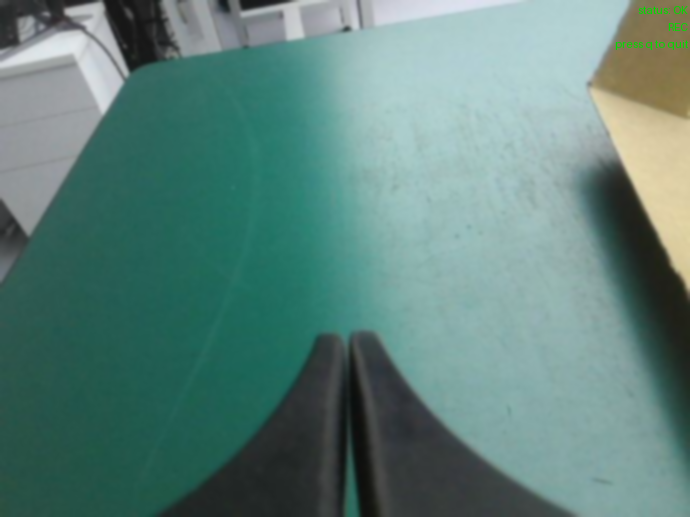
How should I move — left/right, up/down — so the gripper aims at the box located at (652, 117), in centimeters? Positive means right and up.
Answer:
22.4, 1.2
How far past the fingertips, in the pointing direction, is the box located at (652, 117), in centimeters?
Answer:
28.7
